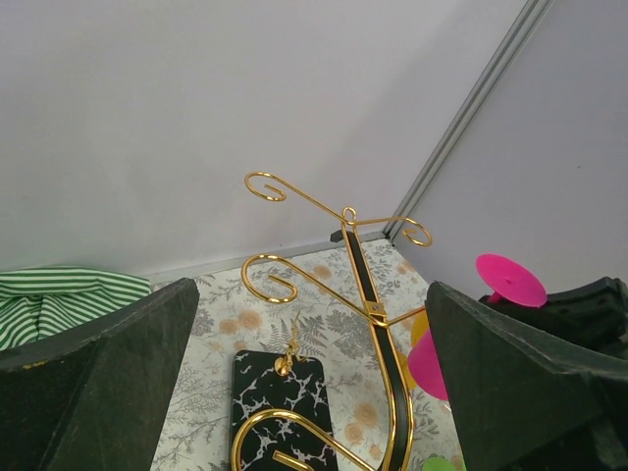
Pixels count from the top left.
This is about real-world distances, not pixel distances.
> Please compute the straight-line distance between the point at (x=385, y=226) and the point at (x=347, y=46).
It's about 56.5 centimeters.
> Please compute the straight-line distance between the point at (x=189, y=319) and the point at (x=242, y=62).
It's about 41.8 centimeters.
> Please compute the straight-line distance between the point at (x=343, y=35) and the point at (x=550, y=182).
It's about 50.4 centimeters.
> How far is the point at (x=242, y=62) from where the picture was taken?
Depth: 47.5 centimeters.
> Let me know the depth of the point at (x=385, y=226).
104.1 centimeters.
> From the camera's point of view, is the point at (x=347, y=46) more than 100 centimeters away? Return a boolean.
False
